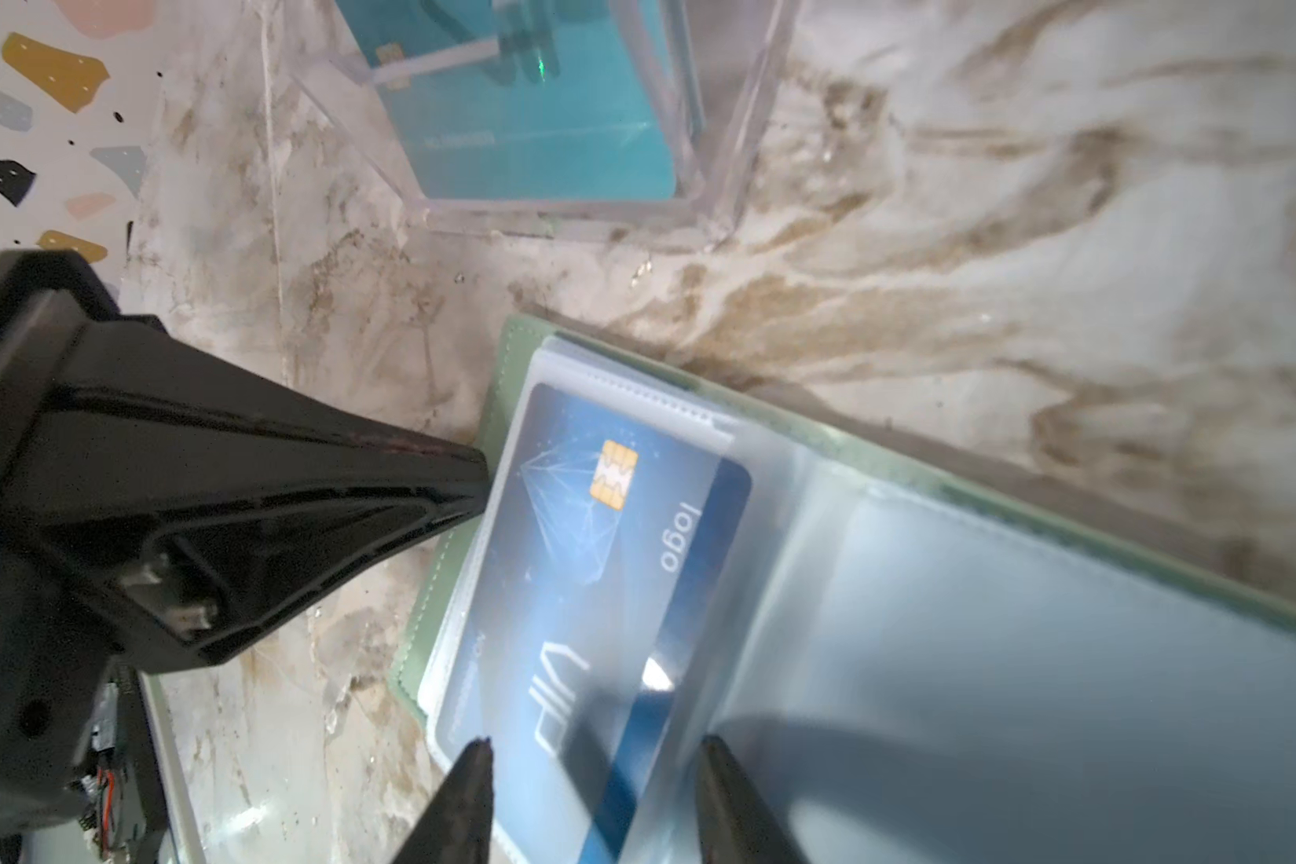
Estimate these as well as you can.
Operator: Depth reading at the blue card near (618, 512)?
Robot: 0.099m from the camera.
